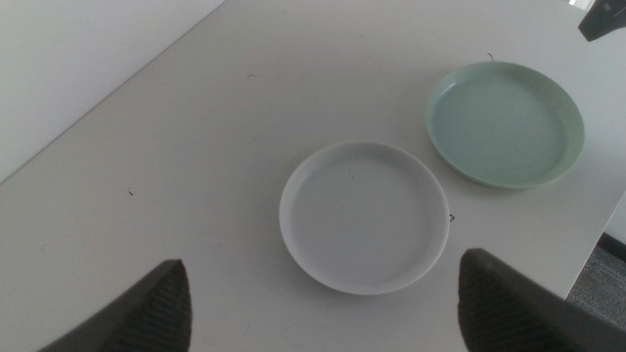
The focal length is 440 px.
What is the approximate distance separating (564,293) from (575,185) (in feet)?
0.439

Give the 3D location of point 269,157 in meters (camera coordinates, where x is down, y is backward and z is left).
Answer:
(-0.024, -0.577, 0.056)

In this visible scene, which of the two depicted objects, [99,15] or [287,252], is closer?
[287,252]

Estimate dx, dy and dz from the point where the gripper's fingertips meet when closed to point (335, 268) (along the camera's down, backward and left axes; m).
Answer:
(0.069, -0.360, -0.021)

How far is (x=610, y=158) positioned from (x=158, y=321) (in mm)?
583

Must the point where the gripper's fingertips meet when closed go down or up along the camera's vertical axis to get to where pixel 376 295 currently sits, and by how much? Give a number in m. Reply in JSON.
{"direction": "down", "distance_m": 0.095}

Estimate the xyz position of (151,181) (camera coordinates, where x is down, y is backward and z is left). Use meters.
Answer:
(0.007, -0.570, 0.207)

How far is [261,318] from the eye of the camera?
46.6 cm

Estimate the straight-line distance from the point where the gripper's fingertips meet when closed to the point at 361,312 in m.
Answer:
0.362

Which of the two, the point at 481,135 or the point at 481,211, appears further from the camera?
the point at 481,135

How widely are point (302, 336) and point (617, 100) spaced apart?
49.5 centimetres

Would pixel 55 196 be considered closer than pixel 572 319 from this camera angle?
No

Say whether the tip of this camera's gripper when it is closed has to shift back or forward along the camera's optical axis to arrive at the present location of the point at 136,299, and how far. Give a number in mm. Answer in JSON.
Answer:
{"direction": "back", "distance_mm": 26}

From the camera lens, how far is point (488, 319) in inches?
4.03

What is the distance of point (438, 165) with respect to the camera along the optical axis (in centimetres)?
54.6

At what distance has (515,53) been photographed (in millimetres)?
627

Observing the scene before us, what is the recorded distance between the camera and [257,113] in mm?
616

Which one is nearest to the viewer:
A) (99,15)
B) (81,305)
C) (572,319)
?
(572,319)

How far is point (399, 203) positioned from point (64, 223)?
1.337 feet

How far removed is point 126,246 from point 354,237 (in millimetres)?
268

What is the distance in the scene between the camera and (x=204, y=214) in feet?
1.772

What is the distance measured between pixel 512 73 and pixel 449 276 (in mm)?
300

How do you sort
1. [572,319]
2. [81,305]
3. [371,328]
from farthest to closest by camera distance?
[81,305], [371,328], [572,319]

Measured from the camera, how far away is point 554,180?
0.507 m

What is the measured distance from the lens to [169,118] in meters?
0.617

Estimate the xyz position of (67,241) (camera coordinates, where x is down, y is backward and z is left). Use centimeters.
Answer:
(7.8, -53.4, 29.3)

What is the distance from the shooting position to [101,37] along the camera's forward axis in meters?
0.570
